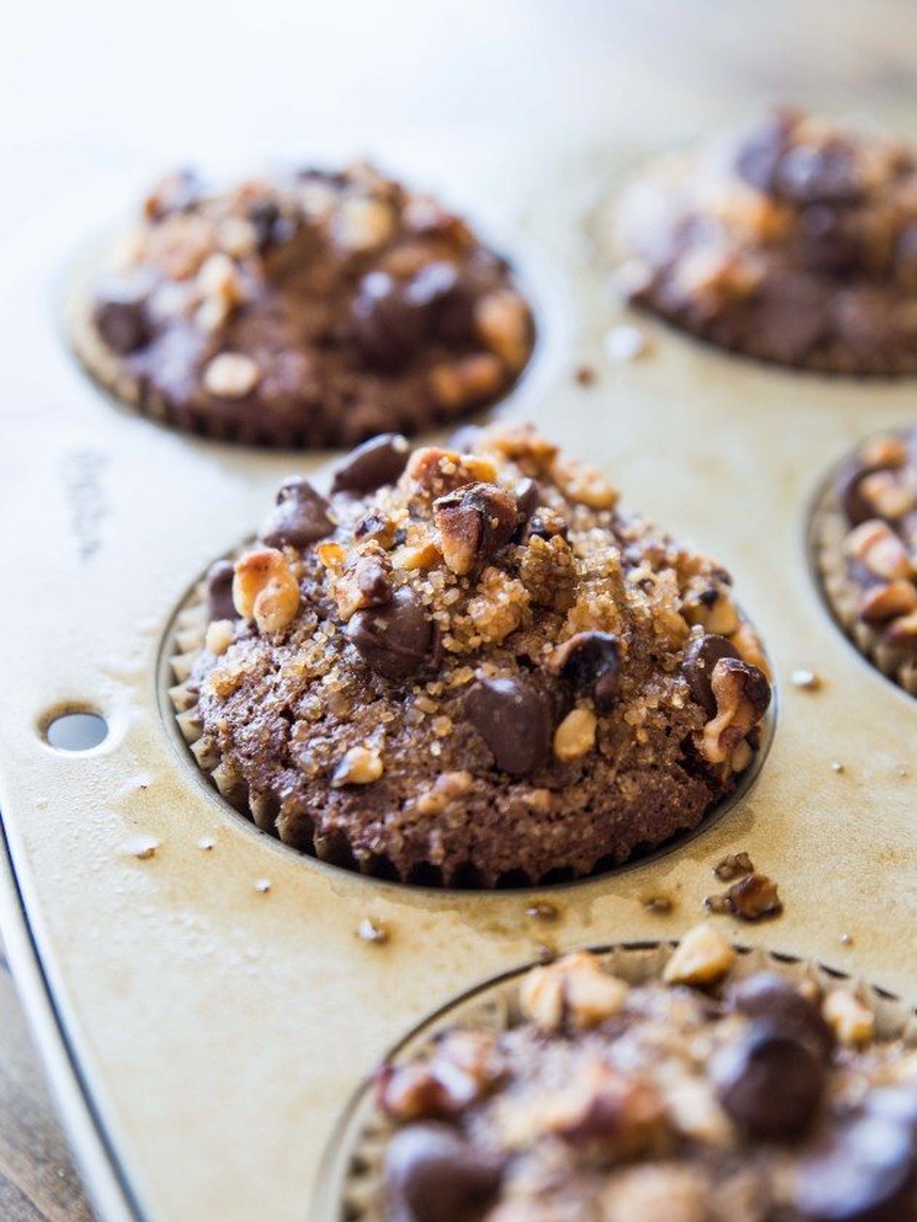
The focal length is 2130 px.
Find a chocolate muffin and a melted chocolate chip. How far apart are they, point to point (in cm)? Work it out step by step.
Chocolate muffin: at (473, 671), depth ≈ 24.1 cm
Melted chocolate chip: at (769, 1083), depth ≈ 20.4 cm
Offset in the image plane ≈ 4.8 cm
Depth offset = 24.1 - 20.4 = 3.7 cm
Total distance = sqrt(offset in the image plane^2 + depth offset^2) = sqrt(4.8^2 + 3.7^2) = 6.1 cm
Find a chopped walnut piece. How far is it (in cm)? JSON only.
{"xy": [571, 994], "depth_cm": 22.0}
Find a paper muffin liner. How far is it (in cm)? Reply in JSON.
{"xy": [338, 841], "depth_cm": 24.1}
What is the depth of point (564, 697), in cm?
24.3
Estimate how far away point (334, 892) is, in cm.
23.8
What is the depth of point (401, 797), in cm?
24.0
